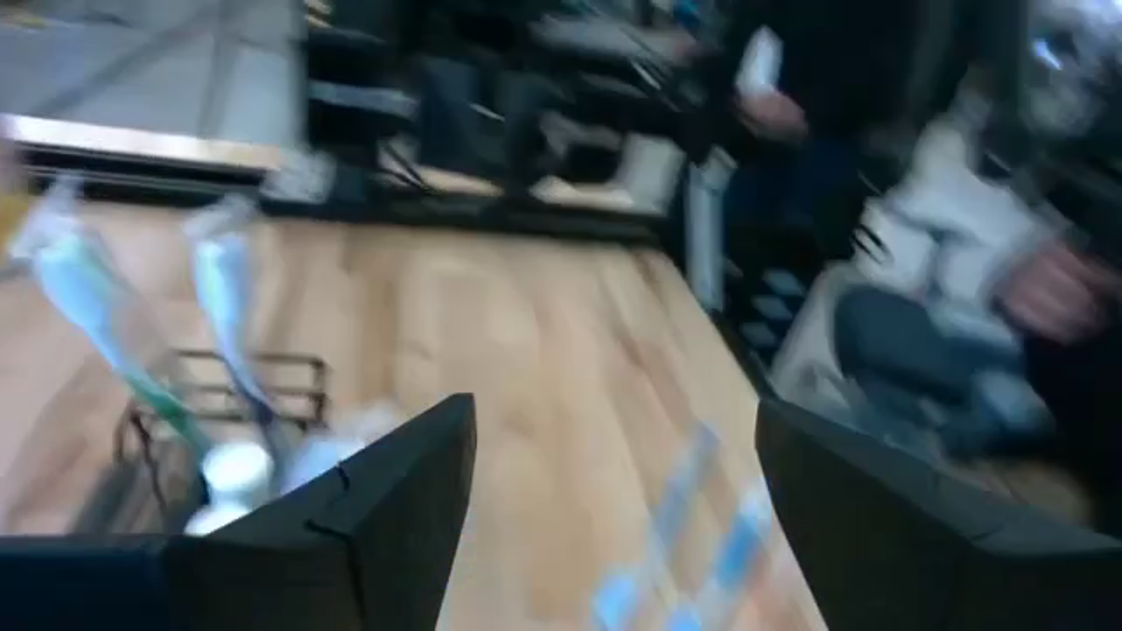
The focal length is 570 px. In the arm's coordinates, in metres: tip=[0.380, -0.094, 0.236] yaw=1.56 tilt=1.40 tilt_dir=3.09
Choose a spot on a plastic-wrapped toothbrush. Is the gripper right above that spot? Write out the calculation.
Plastic-wrapped toothbrush: at (63, 248)
Going straight down, the gripper lands: below the picture
Error right in the picture ~ -0.169 m
Error up in the picture ~ 0.084 m
Picture right, in the arm's axes = (cos(yaw), sin(yaw)) = (cos(1.56), sin(1.56)) = (0.011, 1.000)
Picture up, in the arm's axes = (-sin(yaw), cos(yaw)) = (-1.000, 0.011)
Move = error right * picture right + error up * picture up = -0.169 * (0.011, 1.000) + 0.084 * (-1.000, 0.011) = (-0.086, -0.168) m
New position = tip + move = (0.380, -0.094) + (-0.086, -0.168) = (0.294, -0.262) m
Distance to move = sqrt((-0.086)**2 + (-0.168)**2) = 0.189 m
Lined up (within 0.02 m)? 0.189 >= 0.02, so no
